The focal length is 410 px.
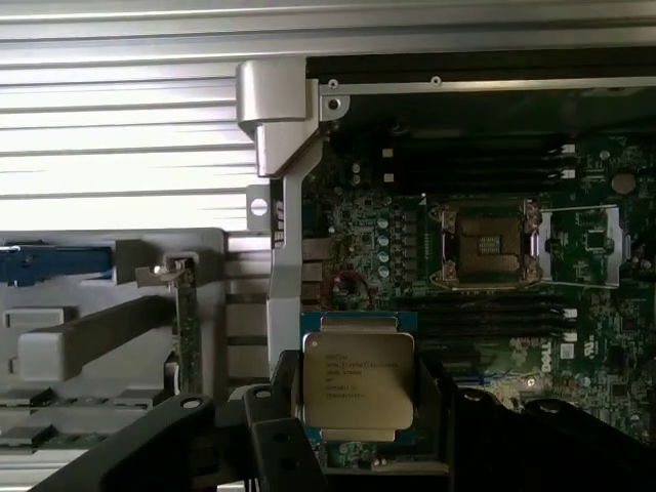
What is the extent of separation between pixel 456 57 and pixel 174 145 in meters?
0.266

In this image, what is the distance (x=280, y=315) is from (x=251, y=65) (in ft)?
0.409

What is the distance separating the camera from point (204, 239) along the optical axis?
1.205 feet

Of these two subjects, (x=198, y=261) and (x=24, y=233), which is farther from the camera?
(x=24, y=233)

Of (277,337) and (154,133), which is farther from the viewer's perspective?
(154,133)

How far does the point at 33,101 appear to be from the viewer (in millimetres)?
370

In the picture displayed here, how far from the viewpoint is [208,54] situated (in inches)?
14.27

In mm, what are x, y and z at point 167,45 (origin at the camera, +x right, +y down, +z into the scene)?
(-146, -187, 364)

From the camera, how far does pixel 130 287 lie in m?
0.367

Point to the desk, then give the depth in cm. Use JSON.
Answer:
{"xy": [122, 123], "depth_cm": 36.8}

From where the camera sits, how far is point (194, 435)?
0.317ft

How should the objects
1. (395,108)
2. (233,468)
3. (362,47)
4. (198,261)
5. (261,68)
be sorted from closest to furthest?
(233,468) → (261,68) → (395,108) → (198,261) → (362,47)

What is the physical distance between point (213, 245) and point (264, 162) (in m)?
0.183

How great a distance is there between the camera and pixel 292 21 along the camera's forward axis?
0.362m

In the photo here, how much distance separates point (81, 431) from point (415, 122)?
401mm

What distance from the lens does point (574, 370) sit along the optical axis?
1.152 ft

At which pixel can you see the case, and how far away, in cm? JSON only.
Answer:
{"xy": [276, 112], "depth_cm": 19.8}

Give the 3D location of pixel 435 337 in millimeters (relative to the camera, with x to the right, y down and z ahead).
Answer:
(94, 76, 351)

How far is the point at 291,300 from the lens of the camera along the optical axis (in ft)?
0.658
